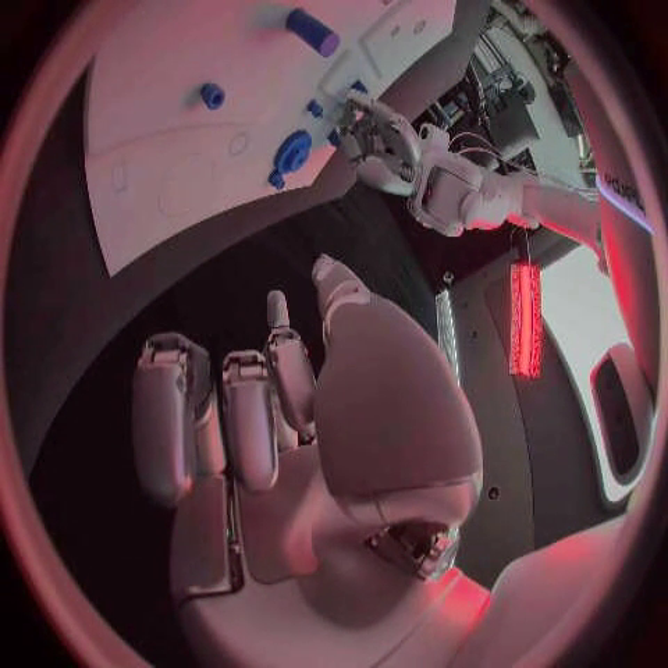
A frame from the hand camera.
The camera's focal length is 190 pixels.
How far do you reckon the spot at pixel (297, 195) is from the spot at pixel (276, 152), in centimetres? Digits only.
20.9
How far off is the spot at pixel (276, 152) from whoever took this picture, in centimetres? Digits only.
19.8
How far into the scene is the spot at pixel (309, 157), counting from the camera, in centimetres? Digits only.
27.3
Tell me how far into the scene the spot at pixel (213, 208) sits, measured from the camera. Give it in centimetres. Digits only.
18.6
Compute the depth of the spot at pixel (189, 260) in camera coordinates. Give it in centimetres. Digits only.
23.2
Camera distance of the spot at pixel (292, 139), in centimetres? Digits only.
18.9
